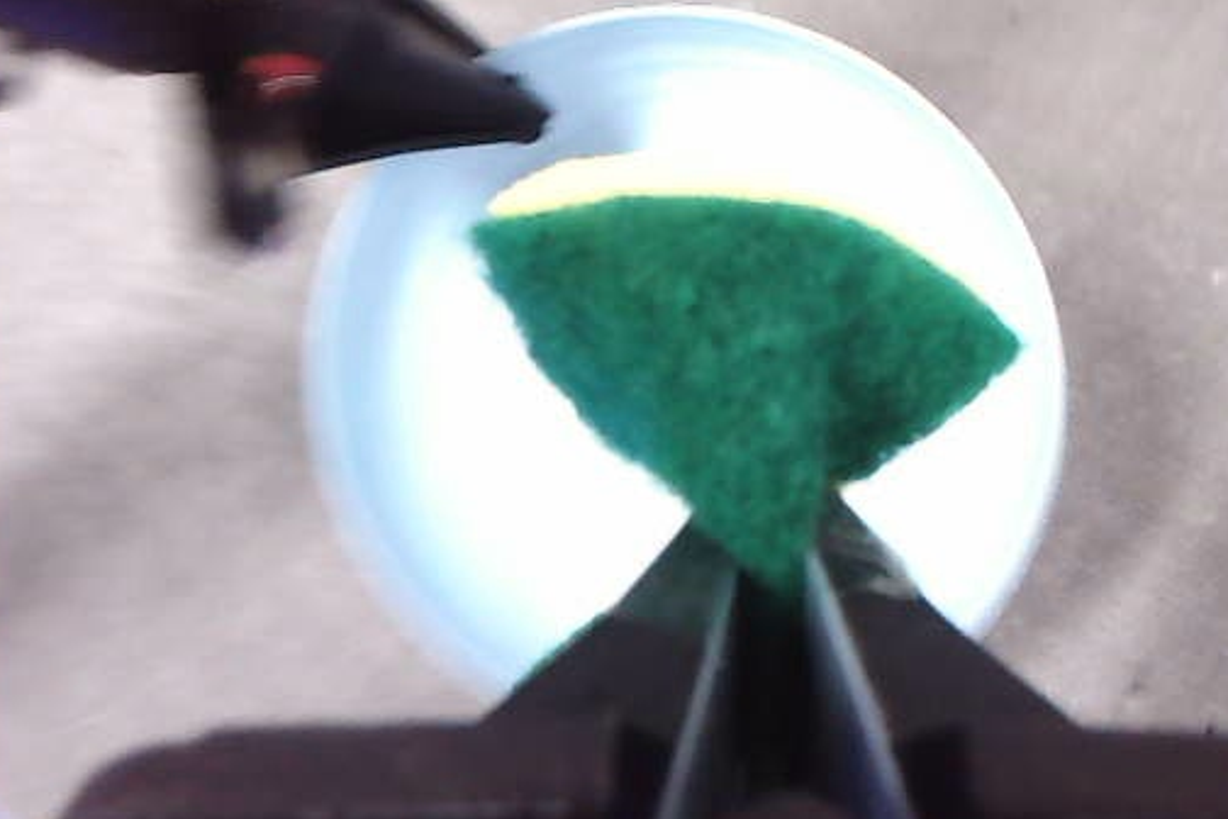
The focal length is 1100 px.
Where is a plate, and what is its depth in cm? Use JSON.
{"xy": [498, 525], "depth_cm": 36.0}
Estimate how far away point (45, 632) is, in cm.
42.0
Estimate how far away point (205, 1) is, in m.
0.276
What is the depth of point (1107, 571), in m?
0.369
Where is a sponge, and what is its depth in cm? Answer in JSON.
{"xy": [758, 347], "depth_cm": 11.2}
